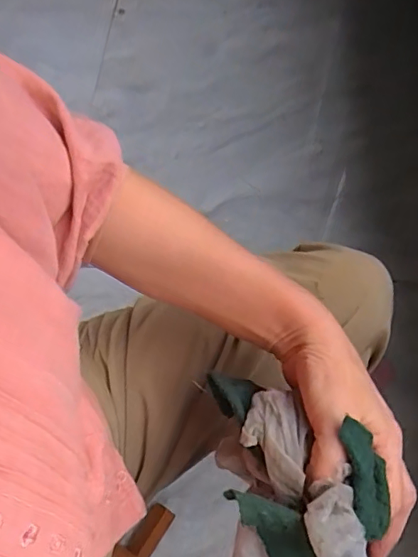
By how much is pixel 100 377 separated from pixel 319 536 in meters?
0.251

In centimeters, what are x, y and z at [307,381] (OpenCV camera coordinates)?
(6.7, 7.0, 35.0)

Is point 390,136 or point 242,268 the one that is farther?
point 390,136

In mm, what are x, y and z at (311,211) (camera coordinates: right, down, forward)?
(239, -153, 1233)

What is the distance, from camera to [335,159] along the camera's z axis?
133.4cm

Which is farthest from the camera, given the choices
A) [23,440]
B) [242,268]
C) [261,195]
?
[261,195]

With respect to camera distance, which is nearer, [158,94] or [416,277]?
[416,277]

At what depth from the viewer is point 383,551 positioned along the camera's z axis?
367 mm

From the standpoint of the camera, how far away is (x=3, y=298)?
0.797ft

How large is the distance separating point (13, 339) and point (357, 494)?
0.739 ft

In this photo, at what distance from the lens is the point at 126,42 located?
1.567 meters

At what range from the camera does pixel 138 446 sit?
473 mm

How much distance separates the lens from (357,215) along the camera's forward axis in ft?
4.057

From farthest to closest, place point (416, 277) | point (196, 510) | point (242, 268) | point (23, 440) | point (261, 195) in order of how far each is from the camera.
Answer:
point (261, 195), point (416, 277), point (196, 510), point (242, 268), point (23, 440)

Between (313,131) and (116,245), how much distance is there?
1141 millimetres

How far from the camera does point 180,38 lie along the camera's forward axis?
63.48 inches

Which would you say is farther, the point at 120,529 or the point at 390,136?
the point at 390,136

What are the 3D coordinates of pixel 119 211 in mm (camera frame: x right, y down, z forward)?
(-65, -48, 389)

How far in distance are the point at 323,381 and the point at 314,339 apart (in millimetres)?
32

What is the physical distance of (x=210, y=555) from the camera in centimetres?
81.5

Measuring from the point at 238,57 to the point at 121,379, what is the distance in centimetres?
127.9

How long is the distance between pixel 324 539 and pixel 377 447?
75 mm

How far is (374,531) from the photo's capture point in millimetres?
321
